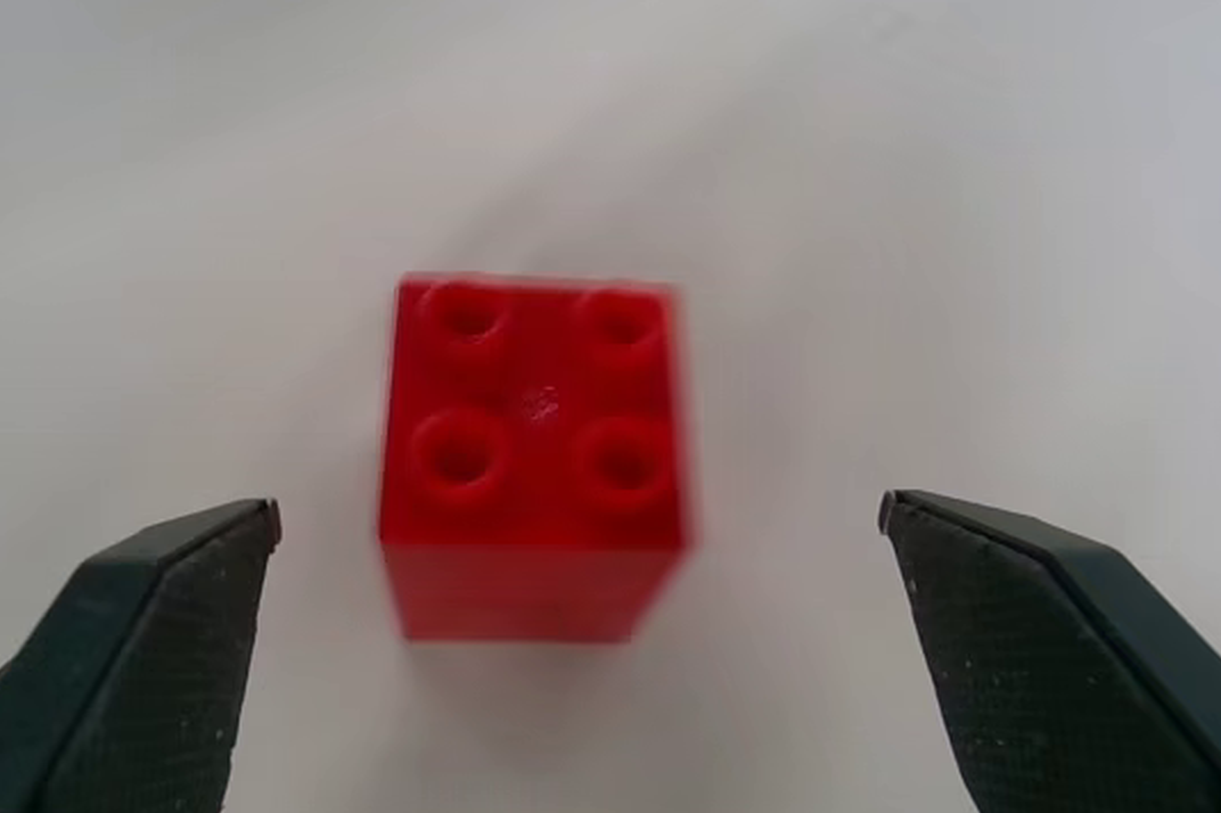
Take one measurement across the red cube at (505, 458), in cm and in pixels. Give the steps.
True size ≈ 3.3 cm
Endpoints: (385, 456), (683, 463)
Apparent size = √((683 − 385)² + (463 − 456)²) = 298 px
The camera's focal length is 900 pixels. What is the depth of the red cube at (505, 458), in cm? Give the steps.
Depth = focal length × true size ÷ apparent size = 900 × 3.3 ÷ 298 = 10.0 cm
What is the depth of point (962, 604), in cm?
8.7
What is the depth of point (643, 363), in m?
0.108
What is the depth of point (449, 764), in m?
0.119
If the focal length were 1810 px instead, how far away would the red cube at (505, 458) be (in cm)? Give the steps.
Depth = focal length × true size ÷ apparent size = 1810 × 3.3 ÷ 298 = 20.0 cm
